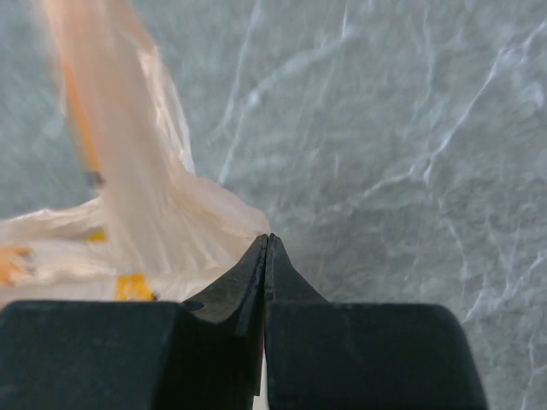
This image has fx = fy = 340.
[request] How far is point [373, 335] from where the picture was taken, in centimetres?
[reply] Point [373, 335] sits about 3.2 cm away.
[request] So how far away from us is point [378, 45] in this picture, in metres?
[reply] It's about 0.392 m away.
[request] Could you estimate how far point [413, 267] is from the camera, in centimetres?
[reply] I'd say 33.5 cm.
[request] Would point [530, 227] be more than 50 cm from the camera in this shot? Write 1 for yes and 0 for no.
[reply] 0
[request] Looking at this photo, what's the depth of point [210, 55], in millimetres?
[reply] Somewhere near 427 mm.
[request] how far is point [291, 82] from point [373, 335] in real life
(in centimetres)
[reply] That's roughly 40.1 cm.
